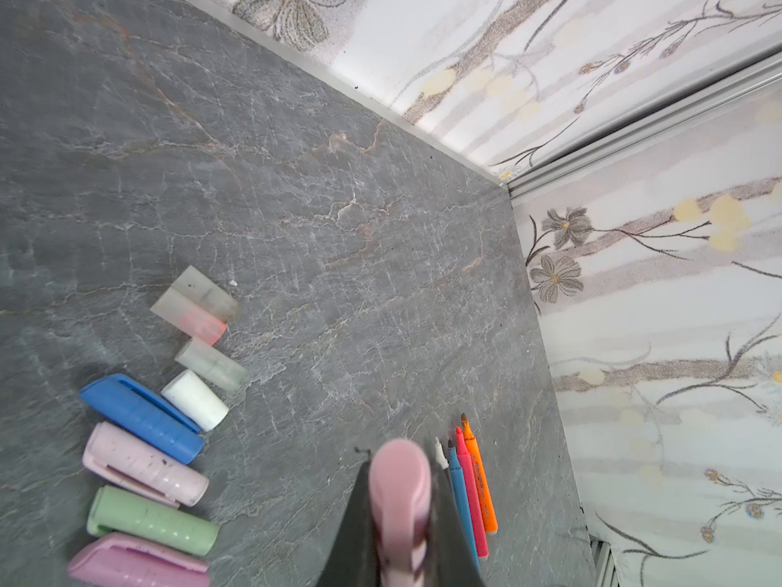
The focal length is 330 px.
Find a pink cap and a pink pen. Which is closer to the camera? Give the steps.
Pink cap: at (119, 561), depth ≈ 14.0 cm
Pink pen: at (400, 469), depth ≈ 7.3 cm
Compare the depths: 7.3 < 14.0
Answer: pink pen
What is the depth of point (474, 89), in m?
0.454
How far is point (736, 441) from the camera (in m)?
0.543
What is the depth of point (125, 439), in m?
0.149
